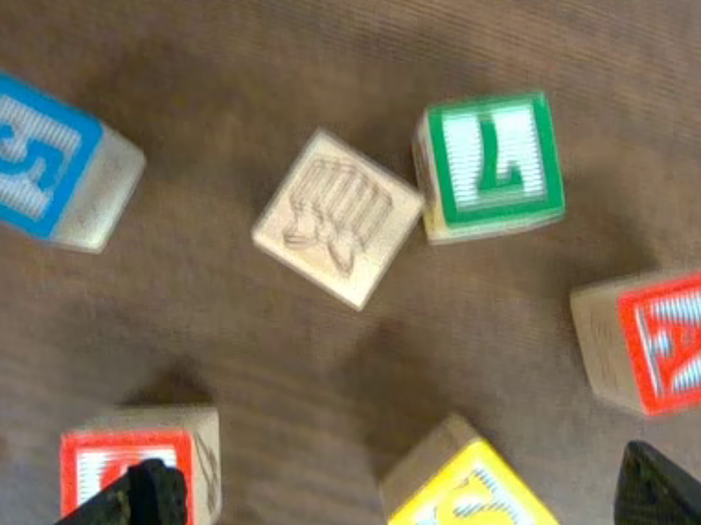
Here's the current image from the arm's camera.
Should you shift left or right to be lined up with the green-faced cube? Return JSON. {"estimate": "right"}
